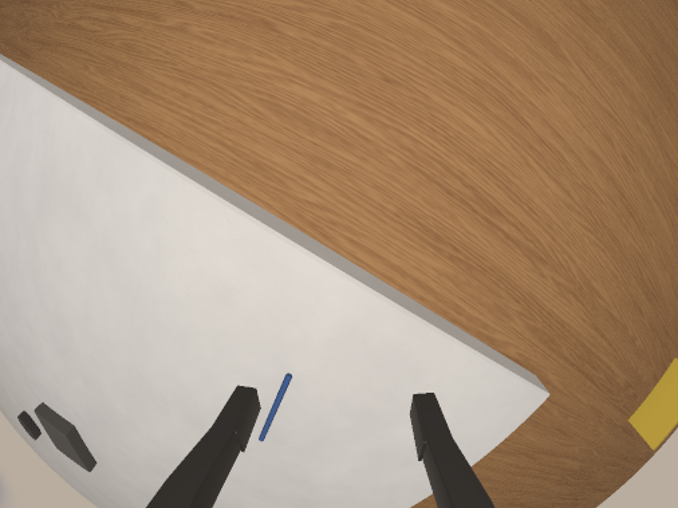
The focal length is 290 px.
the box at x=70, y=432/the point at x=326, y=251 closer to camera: the point at x=326, y=251
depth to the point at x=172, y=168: 13.7 centimeters
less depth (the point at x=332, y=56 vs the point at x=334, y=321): the point at x=334, y=321
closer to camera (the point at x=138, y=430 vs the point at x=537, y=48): the point at x=138, y=430
